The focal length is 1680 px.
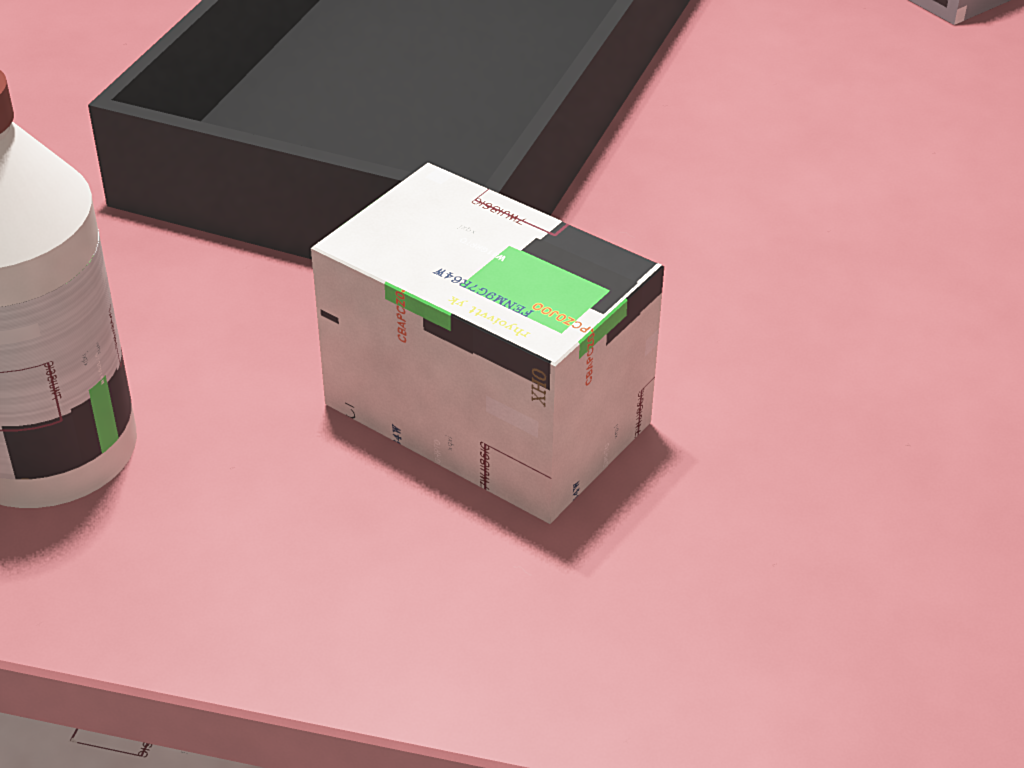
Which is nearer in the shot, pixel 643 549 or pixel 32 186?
pixel 32 186

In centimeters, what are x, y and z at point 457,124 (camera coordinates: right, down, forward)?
(-2.6, -12.6, 81.6)

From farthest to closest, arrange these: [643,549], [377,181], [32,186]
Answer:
[377,181], [643,549], [32,186]

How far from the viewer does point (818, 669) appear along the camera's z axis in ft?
1.878

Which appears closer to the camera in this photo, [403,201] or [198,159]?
[403,201]

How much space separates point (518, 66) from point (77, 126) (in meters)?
0.221

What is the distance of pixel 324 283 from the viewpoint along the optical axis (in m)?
0.624

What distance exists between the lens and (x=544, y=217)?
631 mm

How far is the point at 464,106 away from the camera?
82.8 centimetres

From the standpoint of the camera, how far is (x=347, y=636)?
582mm

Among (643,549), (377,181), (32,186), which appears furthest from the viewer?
(377,181)

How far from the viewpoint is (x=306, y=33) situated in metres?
0.879

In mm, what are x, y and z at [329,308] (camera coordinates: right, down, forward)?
(-68, -28, 631)

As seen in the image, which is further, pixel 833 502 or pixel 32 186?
pixel 833 502

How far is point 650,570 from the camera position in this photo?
0.605 metres

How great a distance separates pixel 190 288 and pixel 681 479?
0.233 metres

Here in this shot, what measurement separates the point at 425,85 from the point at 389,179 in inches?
6.38

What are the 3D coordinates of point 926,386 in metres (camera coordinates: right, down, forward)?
(0.168, 0.001, 0.681)

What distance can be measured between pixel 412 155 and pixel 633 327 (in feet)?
0.736

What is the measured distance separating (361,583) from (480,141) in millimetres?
280

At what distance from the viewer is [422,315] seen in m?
0.599

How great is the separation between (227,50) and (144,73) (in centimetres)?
7.6

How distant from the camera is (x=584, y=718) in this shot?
55.6cm
